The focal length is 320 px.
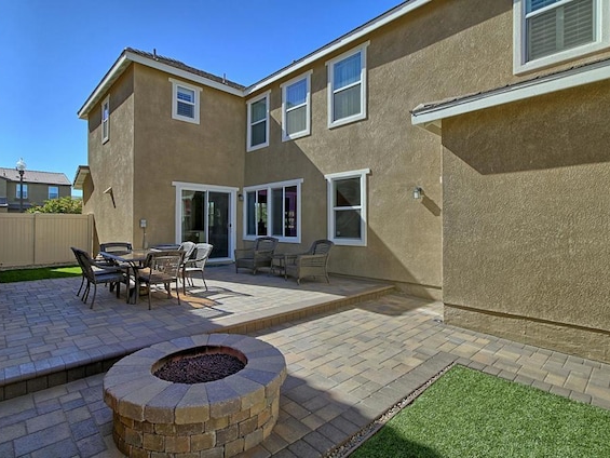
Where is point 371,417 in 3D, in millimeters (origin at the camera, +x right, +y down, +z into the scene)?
(612, 1731, 2963)

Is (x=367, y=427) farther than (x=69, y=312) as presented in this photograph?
No

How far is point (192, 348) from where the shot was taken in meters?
3.24

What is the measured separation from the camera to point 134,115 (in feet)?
32.2

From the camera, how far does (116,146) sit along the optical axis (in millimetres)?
11279

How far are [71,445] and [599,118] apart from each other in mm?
6849

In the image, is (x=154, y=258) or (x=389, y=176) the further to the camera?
(x=389, y=176)

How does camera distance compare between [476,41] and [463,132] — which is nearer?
[463,132]

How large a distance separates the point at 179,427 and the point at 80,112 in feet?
55.3

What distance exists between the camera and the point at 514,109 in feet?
16.5

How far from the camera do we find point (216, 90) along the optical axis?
11691 millimetres

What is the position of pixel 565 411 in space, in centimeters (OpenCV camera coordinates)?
(250, 175, 315)

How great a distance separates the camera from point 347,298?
6.78m

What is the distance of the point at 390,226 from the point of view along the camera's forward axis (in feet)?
26.8

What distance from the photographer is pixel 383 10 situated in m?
8.36

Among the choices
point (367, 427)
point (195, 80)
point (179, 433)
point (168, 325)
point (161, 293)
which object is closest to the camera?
point (179, 433)

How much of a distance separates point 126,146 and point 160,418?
10.3m

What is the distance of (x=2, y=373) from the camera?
320 centimetres

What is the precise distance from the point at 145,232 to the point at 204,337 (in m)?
7.77

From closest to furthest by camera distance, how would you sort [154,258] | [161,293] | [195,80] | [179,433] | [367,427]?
[179,433]
[367,427]
[154,258]
[161,293]
[195,80]

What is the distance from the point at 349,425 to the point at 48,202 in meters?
30.1

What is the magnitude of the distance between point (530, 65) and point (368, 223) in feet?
15.1

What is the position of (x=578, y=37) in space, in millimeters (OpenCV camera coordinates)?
(4790, -3367, 5756)
